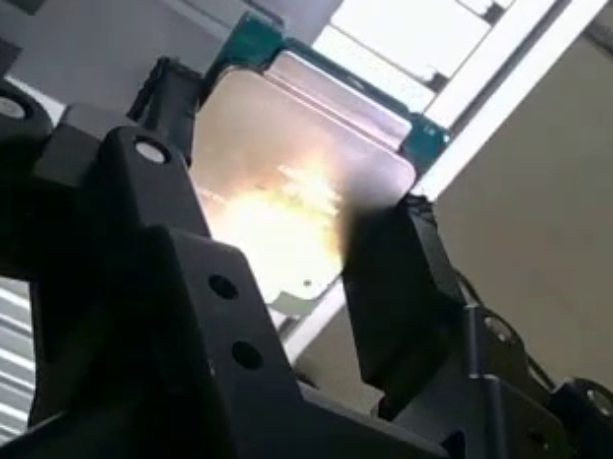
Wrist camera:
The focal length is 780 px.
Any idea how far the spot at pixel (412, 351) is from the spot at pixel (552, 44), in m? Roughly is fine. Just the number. 0.27
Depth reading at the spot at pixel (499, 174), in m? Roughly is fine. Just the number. 1.35
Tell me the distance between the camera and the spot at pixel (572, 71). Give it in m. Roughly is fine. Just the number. 1.25
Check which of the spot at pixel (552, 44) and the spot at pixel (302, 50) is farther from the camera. spot at pixel (552, 44)
